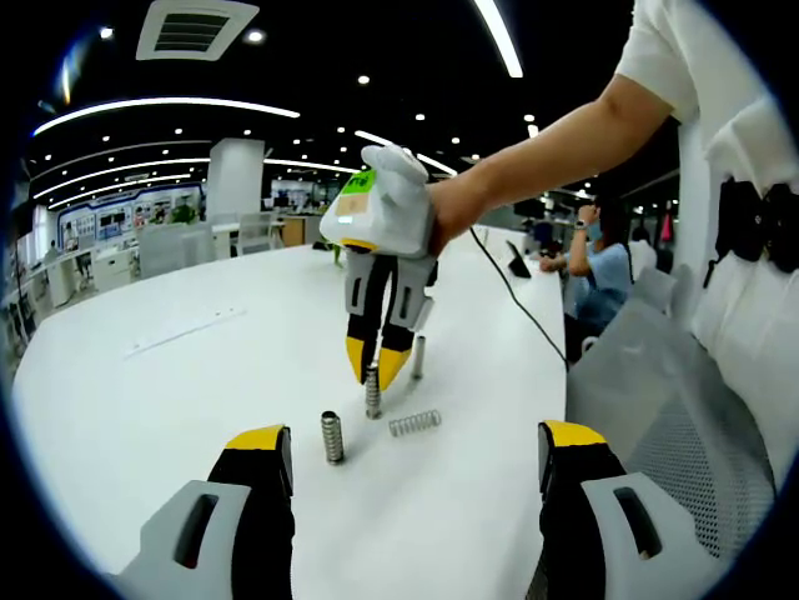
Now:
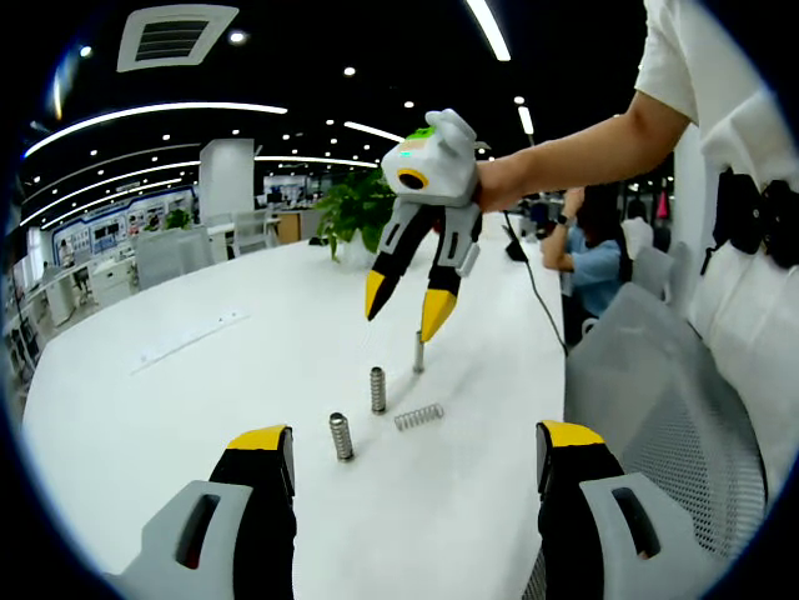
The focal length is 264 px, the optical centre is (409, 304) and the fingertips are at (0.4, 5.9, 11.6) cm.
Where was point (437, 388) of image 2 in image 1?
[435, 395]
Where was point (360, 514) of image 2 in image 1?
[350, 518]
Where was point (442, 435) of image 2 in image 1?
[438, 442]
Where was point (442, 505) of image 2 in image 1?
[438, 510]
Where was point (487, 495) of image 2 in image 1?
[483, 504]
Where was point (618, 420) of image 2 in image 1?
[620, 433]
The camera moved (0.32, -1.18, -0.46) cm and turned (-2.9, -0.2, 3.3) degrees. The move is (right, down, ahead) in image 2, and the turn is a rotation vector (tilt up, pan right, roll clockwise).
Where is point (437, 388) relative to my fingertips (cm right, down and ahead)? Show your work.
Match in image 1: (435, 395)
Lens distortion: small
Corrected for the turn = (435, 395) rotated by (2.9, 0.2, -3.3) degrees = (440, 379)
Disparity in y = 379 − 388 = -9 px, too small to triangulate
Depth ≈ 31.9 cm
Right of the camera ≈ 3.5 cm
Down from the camera ≈ 10.4 cm
From the fingertips = (right, down, depth) − fingertips = (3.5, 10.4, 31.9) − (0.4, 5.9, 11.6) = (3.1, 4.5, 20.3) cm
Would the fingertips close on that exact spot? no
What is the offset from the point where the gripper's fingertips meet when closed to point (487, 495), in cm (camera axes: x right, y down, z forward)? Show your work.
Match in image 1: (483, 504)
Lens distortion: too large to triangulate
Depth ≈ 17.8 cm
Right of the camera ≈ 6.8 cm
Down from the camera ≈ 16.5 cm
From the fingertips = (right, down, depth) − fingertips = (6.8, 16.5, 17.8) − (0.4, 5.9, 11.6) = (6.4, 10.6, 6.2) cm
Would the fingertips close on that exact spot? no
